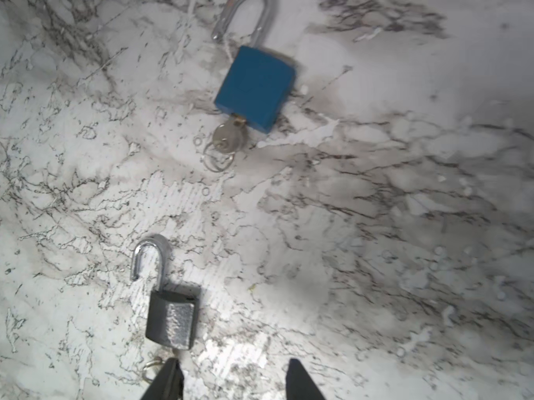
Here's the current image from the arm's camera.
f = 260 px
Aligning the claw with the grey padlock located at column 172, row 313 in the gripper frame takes 3.7 centimeters left and 2.9 centimeters down.
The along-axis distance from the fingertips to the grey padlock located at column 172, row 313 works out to 5.8 centimeters.
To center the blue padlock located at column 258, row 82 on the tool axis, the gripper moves 1.5 centimeters right and 8.8 centimeters up.
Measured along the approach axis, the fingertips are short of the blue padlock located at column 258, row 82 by 10.5 centimeters.
